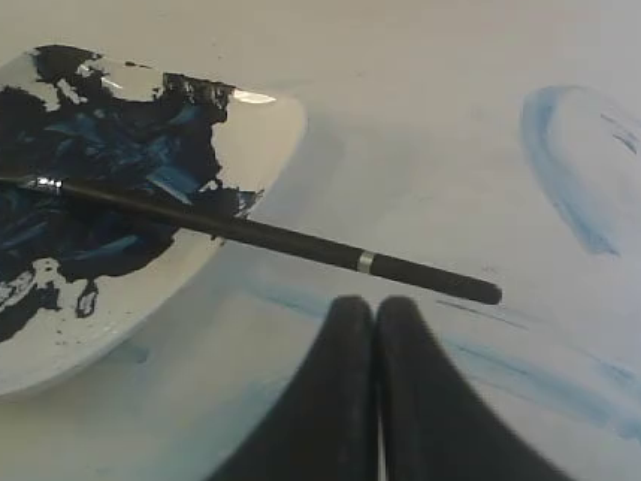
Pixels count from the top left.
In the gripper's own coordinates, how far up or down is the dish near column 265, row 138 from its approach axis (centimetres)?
Move the gripper 6.6cm down.
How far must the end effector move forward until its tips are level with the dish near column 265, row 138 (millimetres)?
307mm in the pointing direction.
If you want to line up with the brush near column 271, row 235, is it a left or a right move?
For the brush near column 271, row 235, it's left.
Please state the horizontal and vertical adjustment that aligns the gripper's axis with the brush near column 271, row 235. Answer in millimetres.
Go 40mm left and 77mm down.
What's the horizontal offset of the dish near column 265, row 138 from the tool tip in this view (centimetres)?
Probably 5.4cm left.
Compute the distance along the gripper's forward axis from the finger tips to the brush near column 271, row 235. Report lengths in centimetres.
20.1cm.
